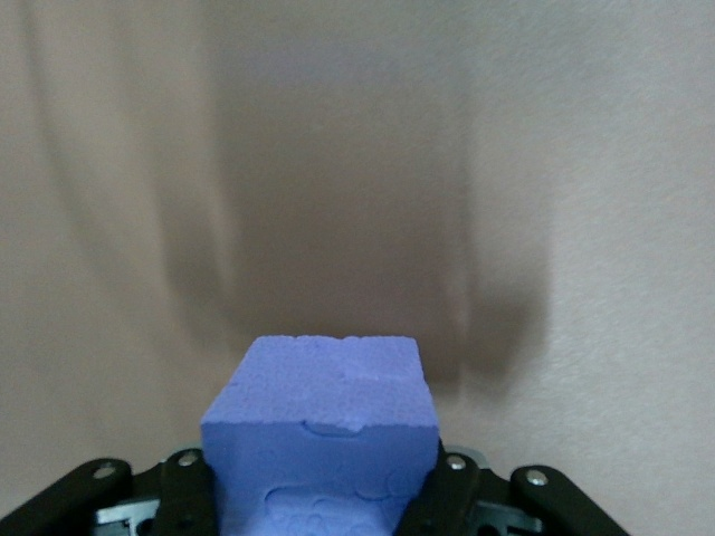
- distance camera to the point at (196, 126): 16.3 cm
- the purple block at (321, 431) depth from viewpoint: 9.7 cm
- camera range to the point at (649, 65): 12.2 cm
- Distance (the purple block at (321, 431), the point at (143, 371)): 13.1 cm
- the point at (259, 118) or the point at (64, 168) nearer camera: the point at (259, 118)
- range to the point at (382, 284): 15.6 cm
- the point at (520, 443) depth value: 15.4 cm
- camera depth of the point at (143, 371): 19.3 cm
